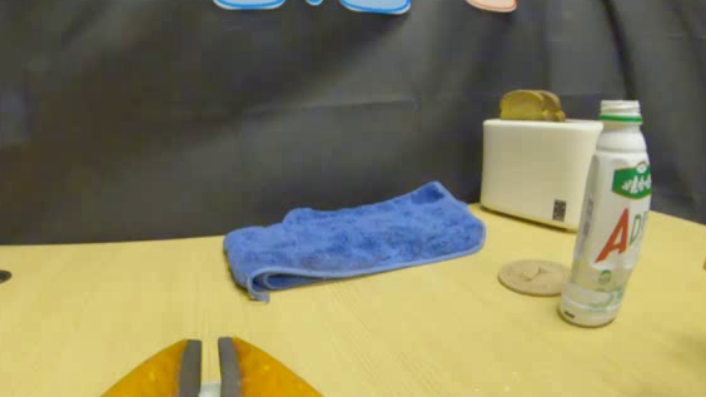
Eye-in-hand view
The distance between the lens and the folded blue towel at x=352, y=236 is 51.7 cm.
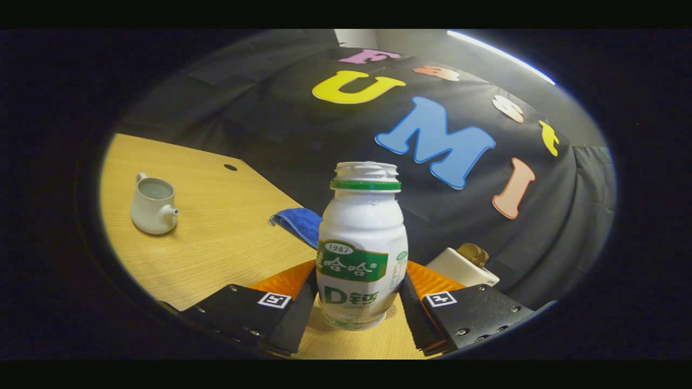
The distance between the lens and the white toaster at x=465, y=267 is 31.1 cm.
